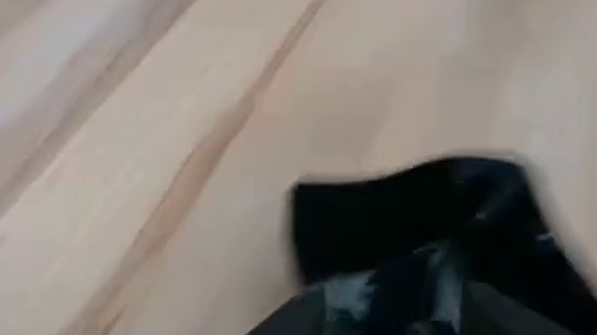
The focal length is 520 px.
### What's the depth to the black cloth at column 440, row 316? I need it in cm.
13.7cm.

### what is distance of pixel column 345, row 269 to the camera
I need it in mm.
147mm.

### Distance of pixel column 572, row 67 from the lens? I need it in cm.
25.2cm.

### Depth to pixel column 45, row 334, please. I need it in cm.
14.4cm.

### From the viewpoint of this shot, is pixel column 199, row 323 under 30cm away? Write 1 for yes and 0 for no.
1

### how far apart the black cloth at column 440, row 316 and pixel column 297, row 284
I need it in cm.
4.7cm.

